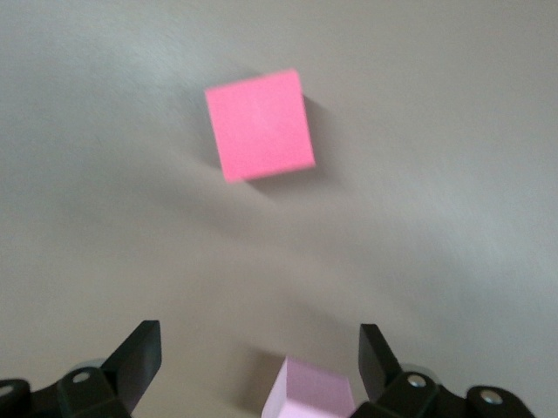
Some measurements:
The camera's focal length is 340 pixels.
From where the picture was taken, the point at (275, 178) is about 28 cm away.
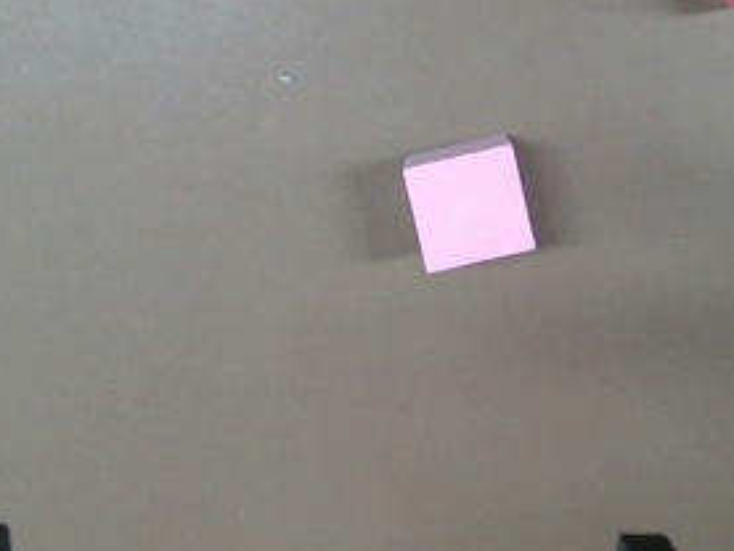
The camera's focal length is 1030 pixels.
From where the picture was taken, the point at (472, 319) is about 63 cm away.
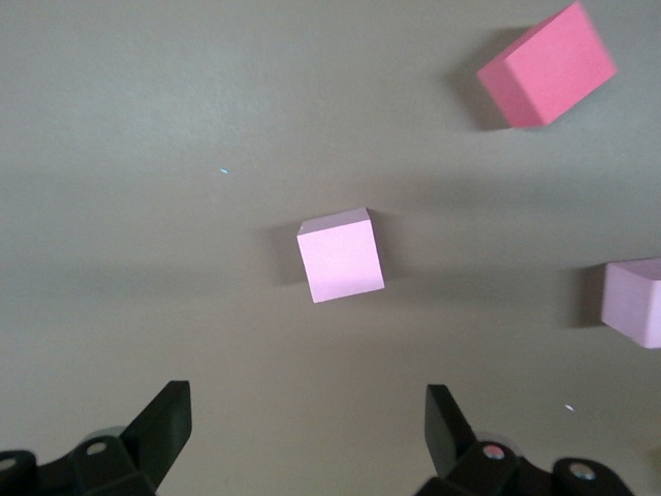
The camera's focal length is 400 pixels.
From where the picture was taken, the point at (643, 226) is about 38 cm away.
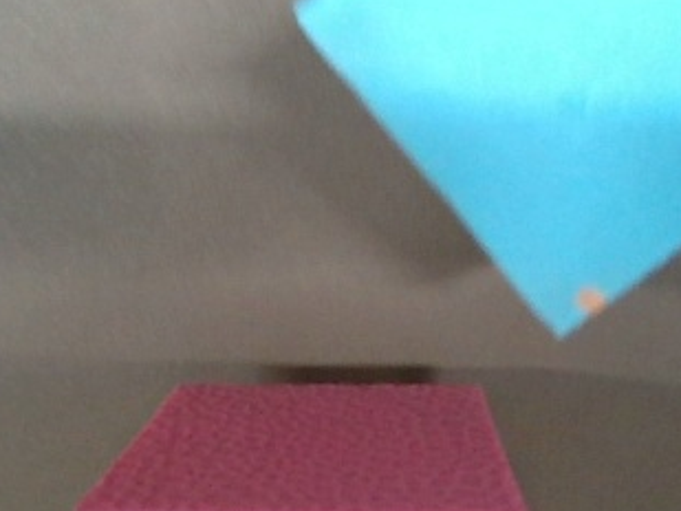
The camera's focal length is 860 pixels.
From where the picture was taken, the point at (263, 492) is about 11 cm away.
